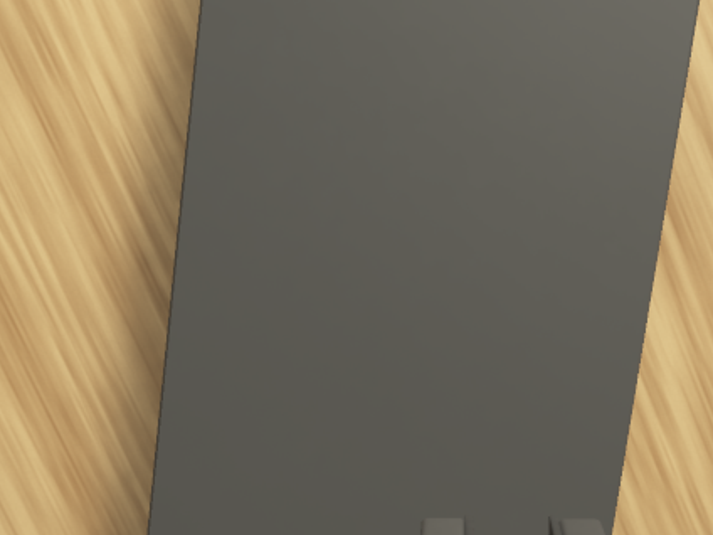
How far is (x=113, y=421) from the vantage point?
0.296 metres

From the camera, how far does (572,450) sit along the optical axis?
260mm

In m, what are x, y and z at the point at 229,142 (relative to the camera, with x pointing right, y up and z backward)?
(-0.030, 0.030, -0.259)

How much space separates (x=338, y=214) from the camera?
0.258m

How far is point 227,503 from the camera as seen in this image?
26.9 cm

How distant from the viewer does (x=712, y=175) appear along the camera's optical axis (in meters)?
0.274

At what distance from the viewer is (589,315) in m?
0.256

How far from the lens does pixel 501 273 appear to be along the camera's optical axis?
0.256m

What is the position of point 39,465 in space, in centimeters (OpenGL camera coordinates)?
(-8.6, -5.4, -29.9)

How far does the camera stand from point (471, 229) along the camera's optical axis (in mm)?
256
